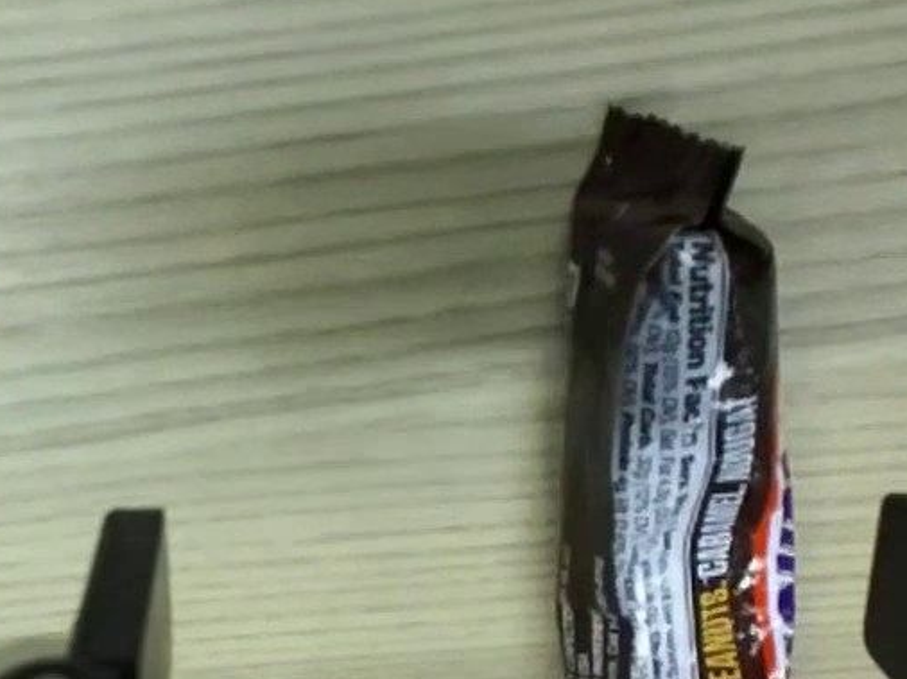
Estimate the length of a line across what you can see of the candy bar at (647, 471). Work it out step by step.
Actual size ~ 3.4 cm
Edge pixels: (560, 470), (788, 474)
Size in the image = sqrt((788 - 560)**2 + (474 - 470)**2) = 228 px
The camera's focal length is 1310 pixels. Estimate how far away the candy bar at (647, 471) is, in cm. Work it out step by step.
Depth = focal length * actual size / size in the image = 1310 * 3.4 / 228 = 19.5 cm
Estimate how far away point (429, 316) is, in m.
0.219
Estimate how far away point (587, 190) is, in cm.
20.9
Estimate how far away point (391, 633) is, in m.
0.239
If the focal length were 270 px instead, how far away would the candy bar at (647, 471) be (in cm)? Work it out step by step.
Depth = focal length * actual size / size in the image = 270 * 3.4 / 228 = 4.0 cm
